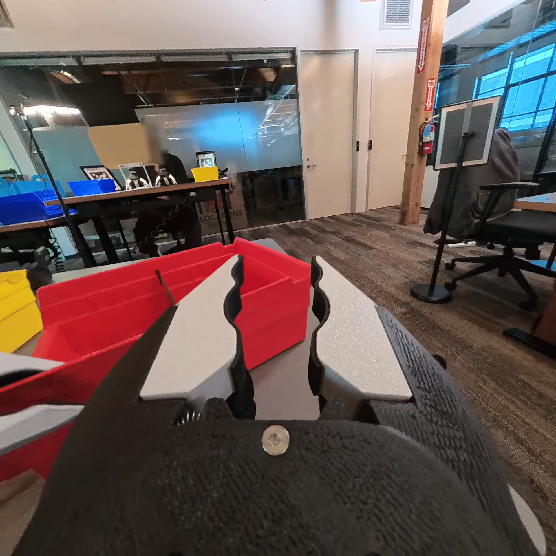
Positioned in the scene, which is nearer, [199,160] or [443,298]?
[443,298]

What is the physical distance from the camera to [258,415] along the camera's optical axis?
21.9 cm

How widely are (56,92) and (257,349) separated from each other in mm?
4541

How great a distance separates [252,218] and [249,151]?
1.036 meters

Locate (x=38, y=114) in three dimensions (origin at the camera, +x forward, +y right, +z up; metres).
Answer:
(1.300, -1.337, 0.910)

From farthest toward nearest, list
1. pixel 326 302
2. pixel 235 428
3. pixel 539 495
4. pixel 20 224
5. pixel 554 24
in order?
pixel 554 24 > pixel 20 224 > pixel 539 495 > pixel 326 302 > pixel 235 428

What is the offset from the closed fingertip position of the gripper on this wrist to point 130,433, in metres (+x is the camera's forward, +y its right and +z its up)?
(-0.099, -0.035, -0.050)

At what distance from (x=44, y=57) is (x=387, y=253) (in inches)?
179.39

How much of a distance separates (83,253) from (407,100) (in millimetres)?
5061

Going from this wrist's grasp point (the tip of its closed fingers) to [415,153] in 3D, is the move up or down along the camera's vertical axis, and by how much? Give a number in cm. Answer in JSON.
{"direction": "up", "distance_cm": 153.4}

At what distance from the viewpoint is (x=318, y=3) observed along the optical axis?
10.295 feet

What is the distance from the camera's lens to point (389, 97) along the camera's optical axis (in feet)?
12.583

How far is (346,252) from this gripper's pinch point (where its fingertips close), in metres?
2.546

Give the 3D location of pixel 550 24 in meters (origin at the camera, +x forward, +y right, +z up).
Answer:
(3.106, 3.634, 3.376)

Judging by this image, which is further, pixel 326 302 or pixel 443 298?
pixel 443 298

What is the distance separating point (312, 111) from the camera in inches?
144.26

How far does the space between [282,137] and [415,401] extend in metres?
4.321

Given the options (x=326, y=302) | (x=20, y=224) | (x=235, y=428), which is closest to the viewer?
(x=235, y=428)

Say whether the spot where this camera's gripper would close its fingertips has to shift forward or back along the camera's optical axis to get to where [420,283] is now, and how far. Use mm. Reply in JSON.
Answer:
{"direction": "forward", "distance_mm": 1632}

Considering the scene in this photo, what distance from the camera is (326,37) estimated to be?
330.8 centimetres

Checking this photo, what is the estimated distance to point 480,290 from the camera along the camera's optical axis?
5.295 ft

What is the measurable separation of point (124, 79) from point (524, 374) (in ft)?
15.672

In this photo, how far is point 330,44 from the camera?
131.82 inches

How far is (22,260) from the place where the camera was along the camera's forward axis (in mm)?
2087

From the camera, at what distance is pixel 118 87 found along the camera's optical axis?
4.122ft

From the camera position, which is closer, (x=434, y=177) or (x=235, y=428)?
(x=235, y=428)

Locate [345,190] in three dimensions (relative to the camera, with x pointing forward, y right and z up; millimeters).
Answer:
(4302, 1253, 1605)
